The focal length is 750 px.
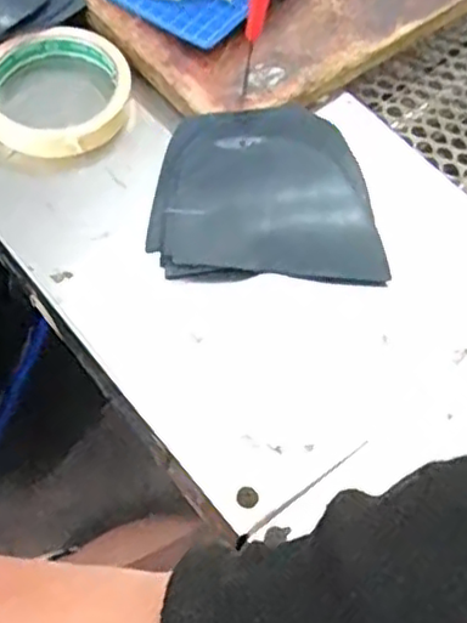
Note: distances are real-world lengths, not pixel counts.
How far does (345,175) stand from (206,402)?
0.158 m

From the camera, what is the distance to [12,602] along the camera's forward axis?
7.69 inches

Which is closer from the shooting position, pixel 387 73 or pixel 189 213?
pixel 189 213

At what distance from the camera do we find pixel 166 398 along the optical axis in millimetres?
415

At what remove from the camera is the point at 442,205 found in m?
0.456

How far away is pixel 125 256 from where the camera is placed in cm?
42.0

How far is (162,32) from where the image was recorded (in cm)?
48.0

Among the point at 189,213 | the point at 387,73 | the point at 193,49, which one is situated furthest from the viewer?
the point at 387,73

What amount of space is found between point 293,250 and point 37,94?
0.661ft

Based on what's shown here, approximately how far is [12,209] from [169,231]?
9.6cm

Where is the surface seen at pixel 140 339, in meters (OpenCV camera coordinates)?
(-0.052, 0.016, 0.418)

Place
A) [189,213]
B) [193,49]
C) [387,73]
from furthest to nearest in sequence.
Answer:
[387,73] > [193,49] > [189,213]

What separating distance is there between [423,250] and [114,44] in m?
0.233

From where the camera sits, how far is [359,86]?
1.696 feet

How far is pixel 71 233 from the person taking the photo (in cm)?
42.3

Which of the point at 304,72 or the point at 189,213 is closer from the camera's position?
the point at 189,213

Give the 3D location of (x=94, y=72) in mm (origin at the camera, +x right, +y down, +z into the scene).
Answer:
(-90, -155, 492)

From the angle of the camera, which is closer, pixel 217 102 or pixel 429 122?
pixel 217 102

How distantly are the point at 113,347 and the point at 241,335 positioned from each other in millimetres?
72

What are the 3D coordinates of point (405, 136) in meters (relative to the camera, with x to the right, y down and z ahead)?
(0.113, -0.115, 0.497)

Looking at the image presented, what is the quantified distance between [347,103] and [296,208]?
0.107 meters

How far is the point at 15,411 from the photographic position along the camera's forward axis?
3.147 ft

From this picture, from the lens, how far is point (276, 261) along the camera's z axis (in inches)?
16.30
